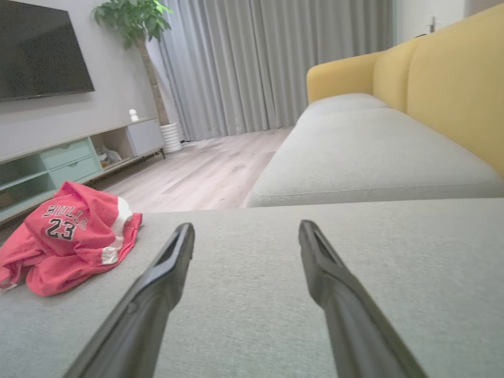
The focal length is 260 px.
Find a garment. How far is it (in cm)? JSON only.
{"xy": [71, 242], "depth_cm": 35.9}
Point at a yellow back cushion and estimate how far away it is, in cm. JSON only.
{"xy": [493, 76], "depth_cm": 57.7}
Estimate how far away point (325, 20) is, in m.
2.982
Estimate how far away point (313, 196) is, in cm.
60.0
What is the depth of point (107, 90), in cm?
281.0
